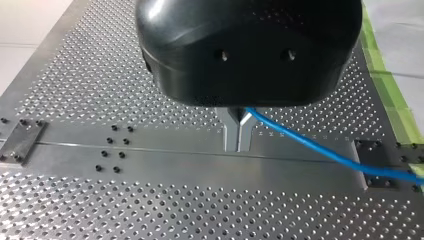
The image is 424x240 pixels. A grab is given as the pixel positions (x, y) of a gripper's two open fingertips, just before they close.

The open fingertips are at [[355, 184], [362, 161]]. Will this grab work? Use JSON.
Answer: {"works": true}

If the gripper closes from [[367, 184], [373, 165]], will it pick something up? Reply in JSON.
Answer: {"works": true}

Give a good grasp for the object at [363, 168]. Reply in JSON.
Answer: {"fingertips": [[352, 182], [361, 162]]}

